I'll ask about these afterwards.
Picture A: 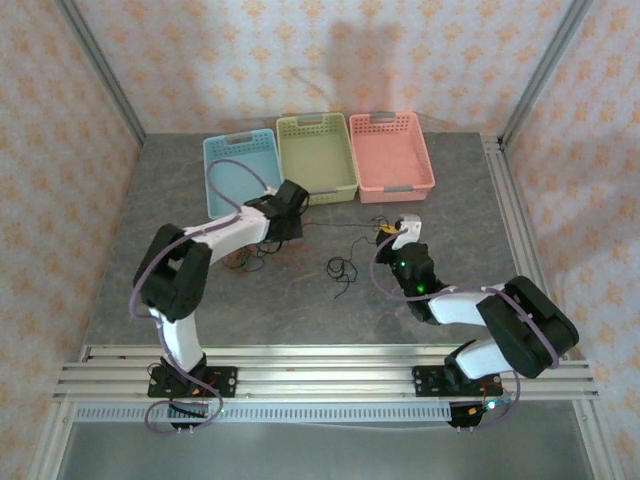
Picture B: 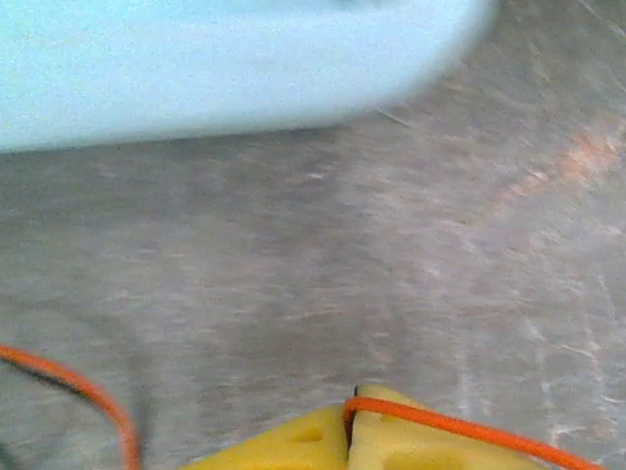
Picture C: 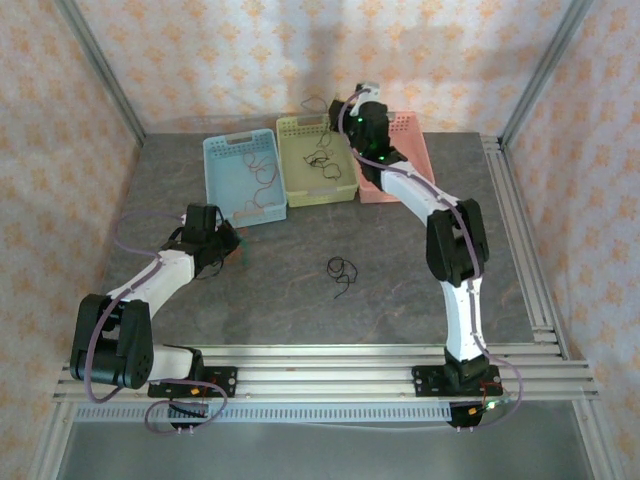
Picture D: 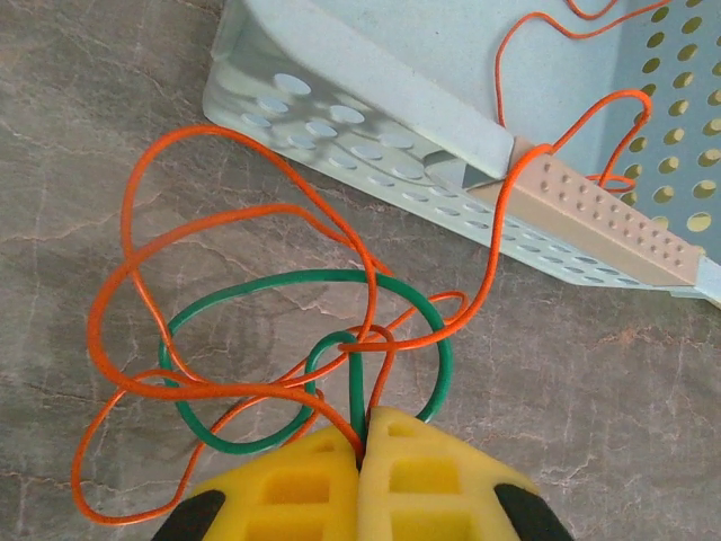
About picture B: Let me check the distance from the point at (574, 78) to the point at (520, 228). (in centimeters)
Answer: About 4.2 cm
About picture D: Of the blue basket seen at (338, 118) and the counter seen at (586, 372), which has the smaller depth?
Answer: The blue basket
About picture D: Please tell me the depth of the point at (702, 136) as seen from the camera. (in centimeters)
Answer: About 19.5 cm
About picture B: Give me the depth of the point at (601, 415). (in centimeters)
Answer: About 13.8 cm
